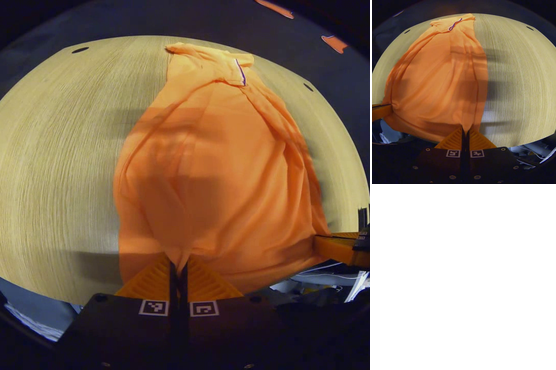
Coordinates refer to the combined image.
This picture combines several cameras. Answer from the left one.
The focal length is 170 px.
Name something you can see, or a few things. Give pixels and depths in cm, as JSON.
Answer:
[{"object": "orange shirt", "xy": [216, 169], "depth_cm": 18.4}, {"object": "pale wooden table", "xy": [46, 169], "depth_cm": 14.6}]

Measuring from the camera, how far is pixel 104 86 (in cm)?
19.7

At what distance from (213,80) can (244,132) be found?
5.29 inches

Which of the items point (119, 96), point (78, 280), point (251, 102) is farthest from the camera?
point (251, 102)

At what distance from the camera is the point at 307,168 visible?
0.713 ft

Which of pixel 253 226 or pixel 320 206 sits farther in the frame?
pixel 320 206

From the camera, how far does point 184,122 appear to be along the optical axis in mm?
195

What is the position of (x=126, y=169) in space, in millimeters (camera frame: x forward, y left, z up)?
(162, 61, 18)

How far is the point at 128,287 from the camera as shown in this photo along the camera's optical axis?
8.4 cm

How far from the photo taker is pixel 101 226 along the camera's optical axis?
0.15 meters

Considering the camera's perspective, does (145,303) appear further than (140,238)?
No

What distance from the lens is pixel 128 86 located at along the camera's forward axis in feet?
0.67

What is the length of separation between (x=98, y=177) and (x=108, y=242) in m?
0.08

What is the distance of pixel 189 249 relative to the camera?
0.478 ft

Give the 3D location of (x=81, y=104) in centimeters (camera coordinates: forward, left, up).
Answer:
(17.9, 15.2, 13.7)

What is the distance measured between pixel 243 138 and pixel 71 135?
0.748ft

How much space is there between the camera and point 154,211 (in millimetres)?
154

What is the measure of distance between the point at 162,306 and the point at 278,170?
0.22 meters
